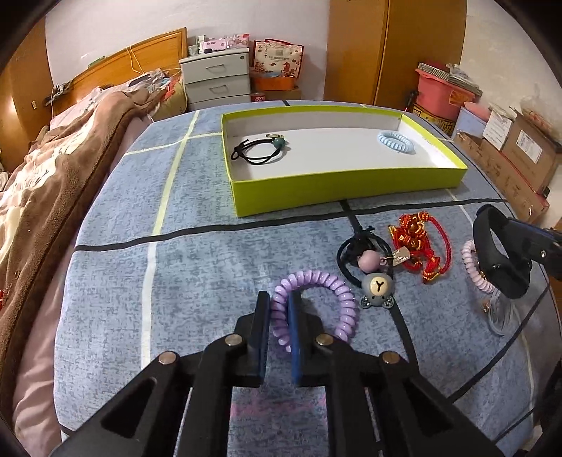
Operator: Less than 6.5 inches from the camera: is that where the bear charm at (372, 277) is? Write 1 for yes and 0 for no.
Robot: 1
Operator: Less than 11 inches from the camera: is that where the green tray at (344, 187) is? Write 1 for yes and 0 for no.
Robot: 1
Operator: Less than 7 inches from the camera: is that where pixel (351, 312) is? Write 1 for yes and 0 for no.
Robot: 1
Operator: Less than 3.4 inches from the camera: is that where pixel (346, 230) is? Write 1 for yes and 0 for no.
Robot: 0
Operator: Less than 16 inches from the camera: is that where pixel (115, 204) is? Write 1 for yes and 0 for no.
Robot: 1
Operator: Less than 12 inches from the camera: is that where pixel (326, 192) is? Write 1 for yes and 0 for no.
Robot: 1
